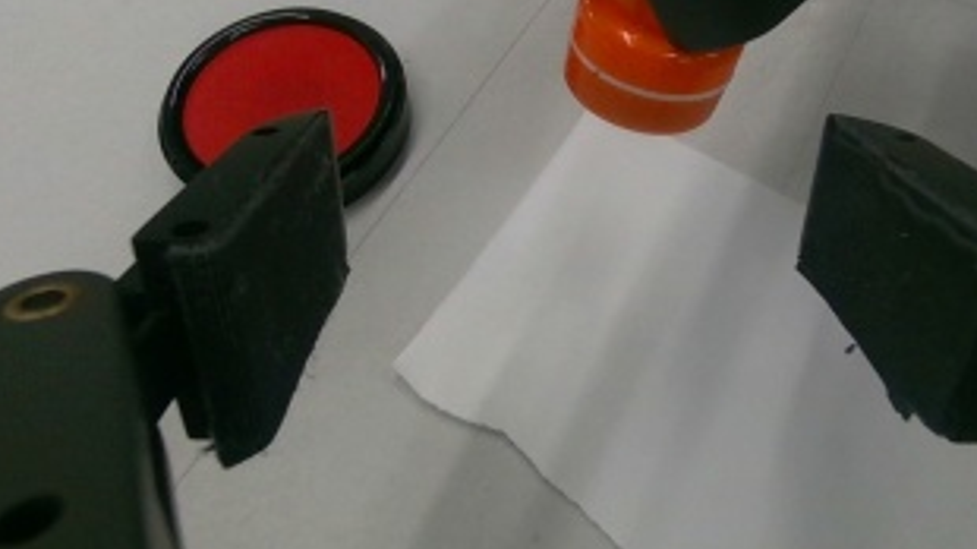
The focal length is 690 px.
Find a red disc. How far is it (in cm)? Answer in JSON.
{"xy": [294, 70], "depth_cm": 19.6}
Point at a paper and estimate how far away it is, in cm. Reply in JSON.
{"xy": [635, 339], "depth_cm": 16.9}
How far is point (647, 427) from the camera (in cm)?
15.9
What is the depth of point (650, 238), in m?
0.182
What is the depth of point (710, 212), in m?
0.185
